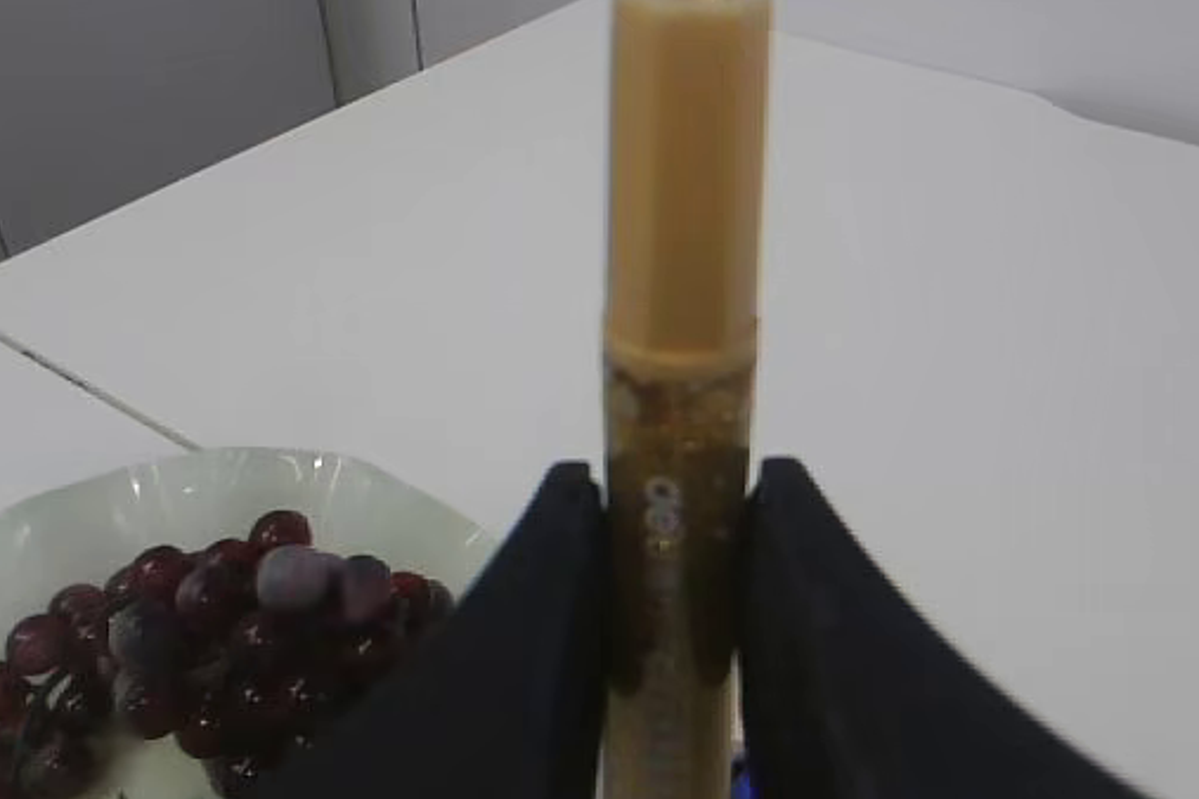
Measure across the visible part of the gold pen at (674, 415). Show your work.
Physical size ≈ 1.3 cm
Edges: (607, 413), (748, 419)
Size in pixels = √((748 - 607)² + (419 - 413)²) = 141 px
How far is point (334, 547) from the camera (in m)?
0.423
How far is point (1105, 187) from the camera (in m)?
0.728
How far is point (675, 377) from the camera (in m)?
0.098
